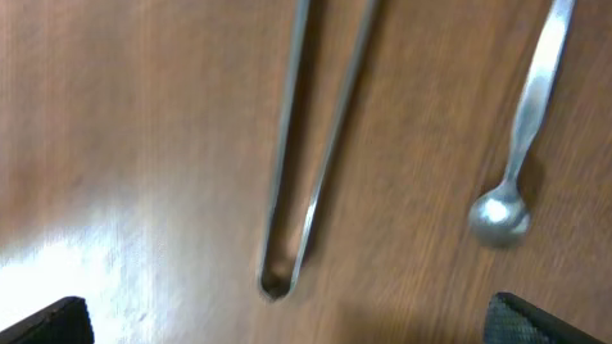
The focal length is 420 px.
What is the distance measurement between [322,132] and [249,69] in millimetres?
49

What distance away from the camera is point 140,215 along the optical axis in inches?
9.35

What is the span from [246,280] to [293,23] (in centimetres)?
14.7

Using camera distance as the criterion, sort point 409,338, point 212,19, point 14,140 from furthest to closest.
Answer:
point 409,338 > point 14,140 > point 212,19

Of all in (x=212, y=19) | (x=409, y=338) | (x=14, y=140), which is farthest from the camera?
(x=409, y=338)

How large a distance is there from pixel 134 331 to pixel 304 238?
0.432ft

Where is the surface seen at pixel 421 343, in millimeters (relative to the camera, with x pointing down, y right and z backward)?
(104, 70, -256)

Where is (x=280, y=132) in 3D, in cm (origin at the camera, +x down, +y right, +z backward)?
(-2.0, -1.4, -21.8)

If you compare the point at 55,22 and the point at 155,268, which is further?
the point at 155,268

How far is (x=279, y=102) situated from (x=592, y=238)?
18.4 centimetres

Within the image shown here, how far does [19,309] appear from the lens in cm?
26.3

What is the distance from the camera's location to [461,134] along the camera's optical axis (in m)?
0.21

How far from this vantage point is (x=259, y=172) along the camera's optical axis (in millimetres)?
226

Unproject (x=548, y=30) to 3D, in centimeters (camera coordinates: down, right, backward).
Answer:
(-6.6, 11.3, -19.7)

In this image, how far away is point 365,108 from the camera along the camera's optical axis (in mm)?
213

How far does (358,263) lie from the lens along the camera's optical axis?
0.24m

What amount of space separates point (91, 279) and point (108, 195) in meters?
0.06

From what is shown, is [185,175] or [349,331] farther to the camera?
[349,331]

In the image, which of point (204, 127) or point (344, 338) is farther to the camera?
point (344, 338)

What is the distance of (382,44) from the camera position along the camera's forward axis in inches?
7.98

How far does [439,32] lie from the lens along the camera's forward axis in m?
0.20

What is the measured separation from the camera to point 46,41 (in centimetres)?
20.9

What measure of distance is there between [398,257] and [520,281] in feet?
0.23
